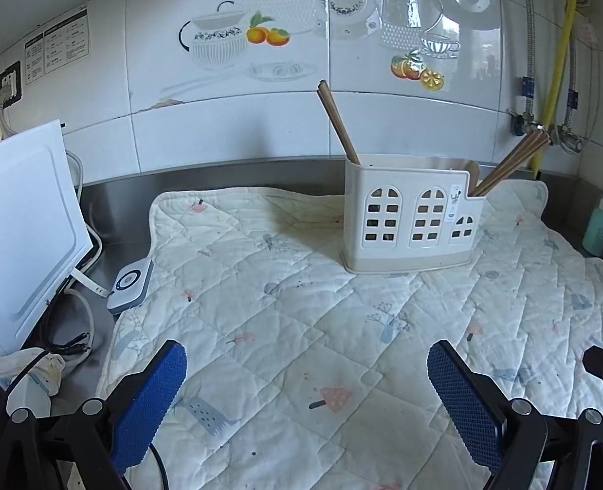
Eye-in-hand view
(1) I need to know which of pixel (149,391) and pixel (362,357) is farther from the camera. Format: JSON
Solution: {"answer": "pixel (362,357)"}
(2) Checking: how far is the quilted white mat located at (304,357) from my camera right now in meters? Format: JSON
Solution: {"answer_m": 0.268}
(3) How much distance separates the camera from the cream utensil holder in meters? Format: JSON
Solution: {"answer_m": 0.346}
(4) For this image, determine the depth of pixel (144,339). Report lengths in meters. Format: JSON
Solution: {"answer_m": 0.282}
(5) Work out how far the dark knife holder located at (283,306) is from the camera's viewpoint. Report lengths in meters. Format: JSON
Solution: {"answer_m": null}
